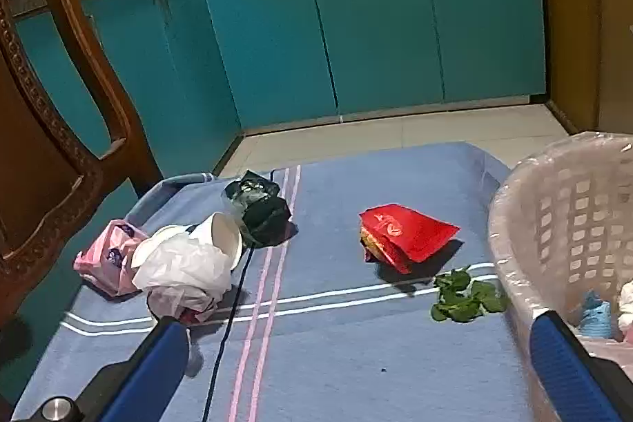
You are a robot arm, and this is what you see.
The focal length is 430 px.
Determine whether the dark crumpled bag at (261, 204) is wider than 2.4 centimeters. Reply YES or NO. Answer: YES
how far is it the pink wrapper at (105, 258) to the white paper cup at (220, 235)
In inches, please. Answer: approx. 5 inches
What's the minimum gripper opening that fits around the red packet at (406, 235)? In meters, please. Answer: approx. 0.06 meters
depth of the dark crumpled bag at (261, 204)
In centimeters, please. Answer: approx. 37 centimeters
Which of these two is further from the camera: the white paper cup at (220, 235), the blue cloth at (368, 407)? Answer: the white paper cup
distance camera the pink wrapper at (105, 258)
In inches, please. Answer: approx. 13 inches
